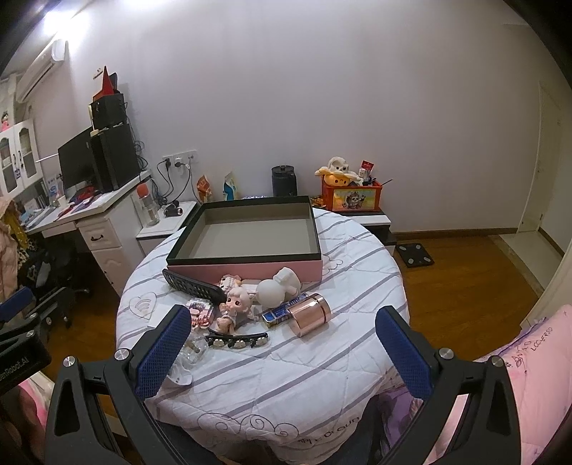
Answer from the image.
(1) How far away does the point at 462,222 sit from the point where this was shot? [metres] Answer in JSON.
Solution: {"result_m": 1.528}
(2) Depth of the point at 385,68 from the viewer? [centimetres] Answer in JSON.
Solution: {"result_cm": 90.4}
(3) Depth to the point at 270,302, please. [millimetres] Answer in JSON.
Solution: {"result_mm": 317}
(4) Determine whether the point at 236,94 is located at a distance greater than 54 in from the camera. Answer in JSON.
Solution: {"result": false}
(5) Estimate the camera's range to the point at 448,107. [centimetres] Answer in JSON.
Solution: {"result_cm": 98.6}
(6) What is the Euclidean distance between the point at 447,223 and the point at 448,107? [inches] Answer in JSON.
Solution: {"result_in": 39.1}
